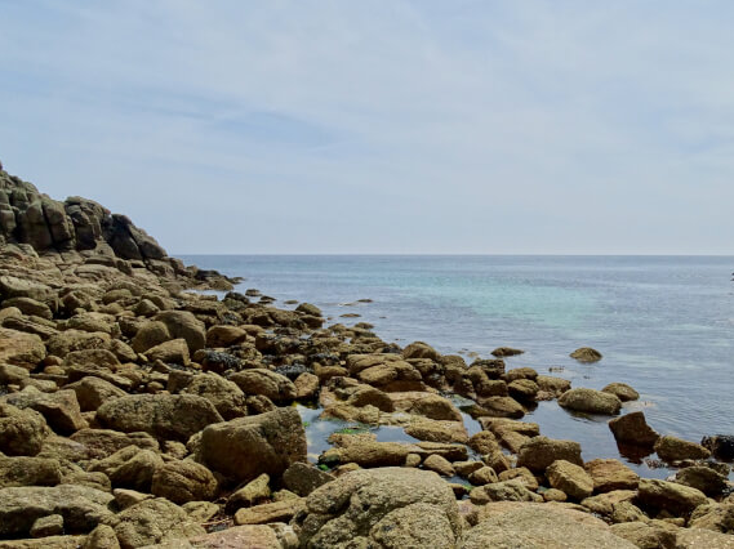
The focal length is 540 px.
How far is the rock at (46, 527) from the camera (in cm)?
585.9
